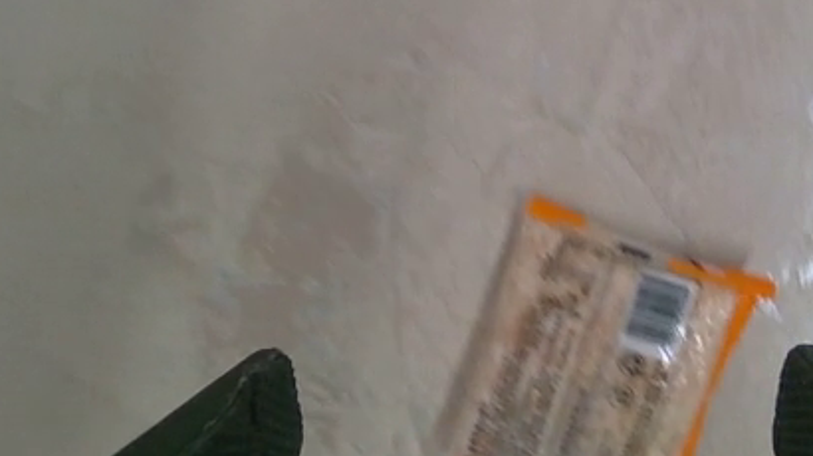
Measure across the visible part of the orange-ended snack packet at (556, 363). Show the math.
Physical size ≈ 7.6 cm
Opposite edges: (476, 332), (702, 420)
Apparent size = √((702 − 476)² + (420 − 332)²) = 243 px
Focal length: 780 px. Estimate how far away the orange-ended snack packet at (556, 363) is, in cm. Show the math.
Depth = focal length × physical size / apparent size = 780 × 7.6 / 243 = 24.4 cm
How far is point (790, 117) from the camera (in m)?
0.239
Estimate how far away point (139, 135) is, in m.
0.262
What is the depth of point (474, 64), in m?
0.248
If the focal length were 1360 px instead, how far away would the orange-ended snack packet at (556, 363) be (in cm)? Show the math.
Depth = focal length × physical size / apparent size = 1360 × 7.6 / 243 = 42.5 cm
